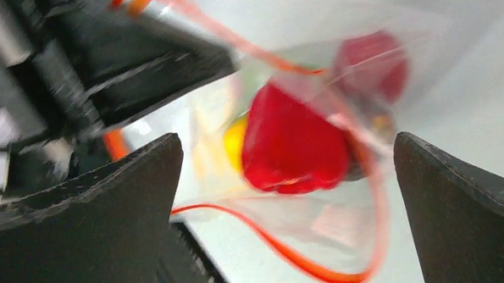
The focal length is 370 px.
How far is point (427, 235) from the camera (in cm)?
11.3
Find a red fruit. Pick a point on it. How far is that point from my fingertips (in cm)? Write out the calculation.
Where the fingertips would meet: pixel (287, 140), depth ≈ 14.9 cm
Red fruit: pixel (371, 67), depth ≈ 40.6 cm
Ahead = object depth - fingertip depth = 40.6 - 14.9 = 25.7 cm
Right of the fingertips ≈ 9.3 cm
Down from the fingertips ≈ -5.1 cm
Straight-line distance = √(ahead² + right² + down²) = √(25.7² + 9.3² + (-5.1)²) = 27.8 cm
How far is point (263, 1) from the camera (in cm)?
49.1
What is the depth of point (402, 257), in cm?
35.5
